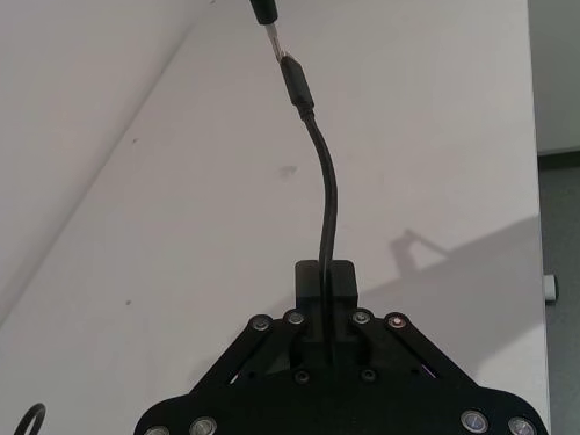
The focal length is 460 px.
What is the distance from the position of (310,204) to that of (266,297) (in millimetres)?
97

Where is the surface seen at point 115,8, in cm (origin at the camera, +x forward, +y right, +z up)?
(70.7, -26.1, 31.2)

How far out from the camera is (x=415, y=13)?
1.836 feet

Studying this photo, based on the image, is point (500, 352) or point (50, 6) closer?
point (500, 352)

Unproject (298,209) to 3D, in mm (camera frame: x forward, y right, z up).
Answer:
(417, 8, 7)

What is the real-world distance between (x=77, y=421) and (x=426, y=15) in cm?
55.4

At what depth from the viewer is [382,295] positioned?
311 millimetres

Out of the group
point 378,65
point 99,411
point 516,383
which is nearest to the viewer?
point 516,383

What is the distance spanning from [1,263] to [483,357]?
1.760 ft

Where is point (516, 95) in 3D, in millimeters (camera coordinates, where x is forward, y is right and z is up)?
(391, 196, 105)

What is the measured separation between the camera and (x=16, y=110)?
1.862 ft

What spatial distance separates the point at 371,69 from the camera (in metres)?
0.516

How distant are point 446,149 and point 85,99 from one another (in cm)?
51.6

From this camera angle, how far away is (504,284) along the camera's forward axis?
27.8 centimetres

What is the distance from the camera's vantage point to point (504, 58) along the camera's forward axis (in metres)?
0.433

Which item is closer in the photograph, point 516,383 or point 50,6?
point 516,383

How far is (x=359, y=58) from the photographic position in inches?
21.42

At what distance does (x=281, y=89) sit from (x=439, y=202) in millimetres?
304

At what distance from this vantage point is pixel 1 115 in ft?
1.807

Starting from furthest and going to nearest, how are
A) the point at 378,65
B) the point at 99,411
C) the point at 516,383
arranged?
the point at 378,65, the point at 99,411, the point at 516,383

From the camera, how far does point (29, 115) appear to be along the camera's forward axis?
58.3 cm

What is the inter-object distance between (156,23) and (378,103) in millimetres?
493

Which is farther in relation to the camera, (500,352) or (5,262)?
(5,262)
